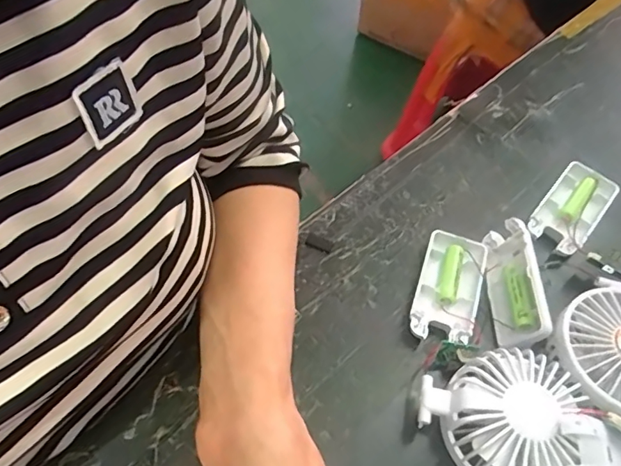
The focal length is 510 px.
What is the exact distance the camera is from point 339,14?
1872 millimetres

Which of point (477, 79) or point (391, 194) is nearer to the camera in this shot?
point (391, 194)

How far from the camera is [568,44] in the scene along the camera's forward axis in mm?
590

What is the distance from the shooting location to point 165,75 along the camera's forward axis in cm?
23.0

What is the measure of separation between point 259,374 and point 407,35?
1.622 metres

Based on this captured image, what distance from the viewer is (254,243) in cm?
31.9

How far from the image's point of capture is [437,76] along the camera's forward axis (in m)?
1.167

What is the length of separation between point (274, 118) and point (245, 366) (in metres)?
0.172

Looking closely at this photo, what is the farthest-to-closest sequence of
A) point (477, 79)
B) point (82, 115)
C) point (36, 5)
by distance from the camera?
point (477, 79) > point (82, 115) > point (36, 5)

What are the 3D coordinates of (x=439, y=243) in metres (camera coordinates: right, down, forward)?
(0.102, 0.008, 0.408)

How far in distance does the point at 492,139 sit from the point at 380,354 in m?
0.246

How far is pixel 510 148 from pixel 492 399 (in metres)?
0.261

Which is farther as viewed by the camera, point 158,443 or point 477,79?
point 477,79

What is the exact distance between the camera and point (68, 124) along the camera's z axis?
0.641 ft

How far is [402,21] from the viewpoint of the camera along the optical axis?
5.514 ft

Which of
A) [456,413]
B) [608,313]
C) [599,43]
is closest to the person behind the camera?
[456,413]

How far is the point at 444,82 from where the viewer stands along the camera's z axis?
117.6cm

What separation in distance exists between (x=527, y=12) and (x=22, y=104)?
1015mm

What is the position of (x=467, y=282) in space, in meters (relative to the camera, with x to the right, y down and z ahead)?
(0.117, 0.037, 0.385)

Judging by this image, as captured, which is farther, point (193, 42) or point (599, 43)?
point (599, 43)

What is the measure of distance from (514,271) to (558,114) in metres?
0.234

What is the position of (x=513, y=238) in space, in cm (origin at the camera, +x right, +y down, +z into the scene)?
(15.5, 0.4, 39.4)

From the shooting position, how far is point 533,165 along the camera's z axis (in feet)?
1.537
